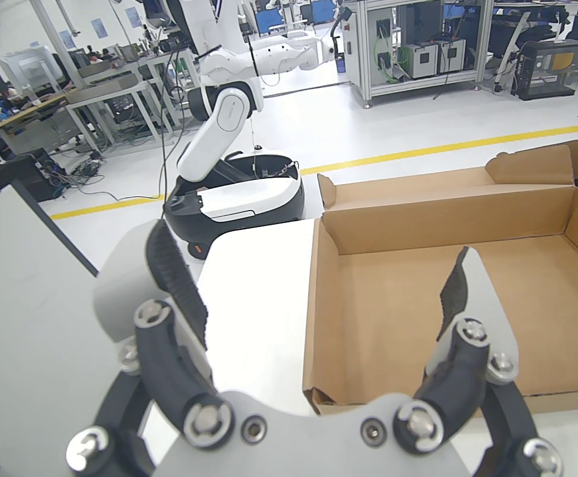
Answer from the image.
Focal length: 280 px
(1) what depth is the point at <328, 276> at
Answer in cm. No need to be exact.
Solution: approx. 31 cm
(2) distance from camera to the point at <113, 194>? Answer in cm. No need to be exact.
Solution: approx. 256 cm
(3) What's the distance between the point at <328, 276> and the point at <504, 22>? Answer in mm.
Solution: approx. 3653 mm
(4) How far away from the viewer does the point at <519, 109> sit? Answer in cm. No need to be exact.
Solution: approx. 218 cm
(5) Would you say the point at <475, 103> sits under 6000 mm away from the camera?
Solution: yes
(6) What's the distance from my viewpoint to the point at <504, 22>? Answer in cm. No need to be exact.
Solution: approx. 241 cm
